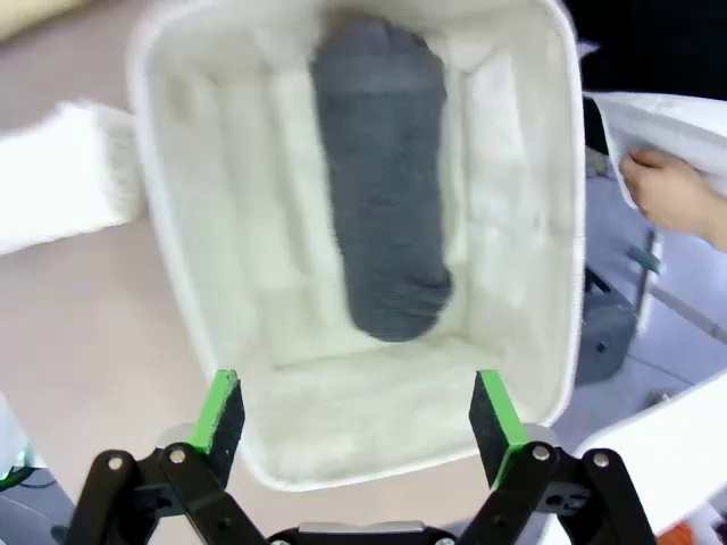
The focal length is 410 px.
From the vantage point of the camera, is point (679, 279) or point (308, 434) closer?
point (308, 434)

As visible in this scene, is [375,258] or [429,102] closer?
[429,102]

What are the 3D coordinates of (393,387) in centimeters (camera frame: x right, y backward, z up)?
(2.2, -32.1, -8.6)

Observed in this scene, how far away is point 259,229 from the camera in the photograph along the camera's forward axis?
29.9 cm

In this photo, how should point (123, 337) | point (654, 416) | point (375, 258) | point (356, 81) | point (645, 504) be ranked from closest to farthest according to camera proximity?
point (356, 81)
point (375, 258)
point (123, 337)
point (654, 416)
point (645, 504)

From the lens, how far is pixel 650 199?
0.381m

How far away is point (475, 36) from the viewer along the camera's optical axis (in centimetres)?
23.2

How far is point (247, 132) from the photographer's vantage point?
0.270 m

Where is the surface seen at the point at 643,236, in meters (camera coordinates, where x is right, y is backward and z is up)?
(1.123, -1.398, 0.177)

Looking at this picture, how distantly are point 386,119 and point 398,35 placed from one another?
0.050 m

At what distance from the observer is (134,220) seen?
28.2 centimetres

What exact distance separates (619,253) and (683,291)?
0.468 m

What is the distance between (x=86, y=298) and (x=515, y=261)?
351 millimetres

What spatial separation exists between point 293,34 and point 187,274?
146 millimetres

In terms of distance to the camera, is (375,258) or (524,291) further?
(524,291)

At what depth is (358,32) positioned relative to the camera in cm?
19.6

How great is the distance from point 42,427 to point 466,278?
0.472 m

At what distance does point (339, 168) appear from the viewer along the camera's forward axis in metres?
0.234

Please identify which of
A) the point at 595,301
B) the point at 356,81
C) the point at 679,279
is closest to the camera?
the point at 356,81

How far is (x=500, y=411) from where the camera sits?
11.4cm

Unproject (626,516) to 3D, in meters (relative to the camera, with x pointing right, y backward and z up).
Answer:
(0.060, -0.069, -0.054)

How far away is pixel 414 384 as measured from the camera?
0.321 meters

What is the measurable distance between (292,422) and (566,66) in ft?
0.971
